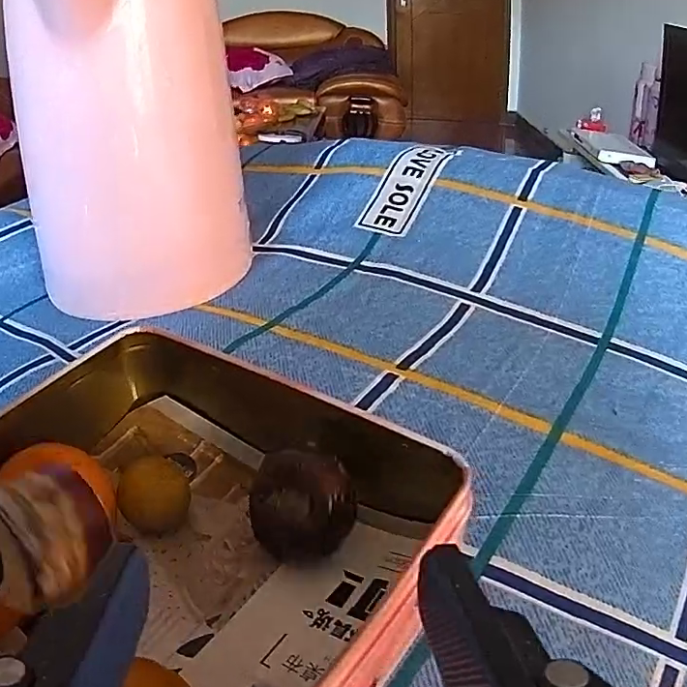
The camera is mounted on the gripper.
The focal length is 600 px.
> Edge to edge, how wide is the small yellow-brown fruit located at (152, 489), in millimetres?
Maybe 25 mm.
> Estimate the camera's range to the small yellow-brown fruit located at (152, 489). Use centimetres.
Roughly 20.1 cm from the viewpoint.
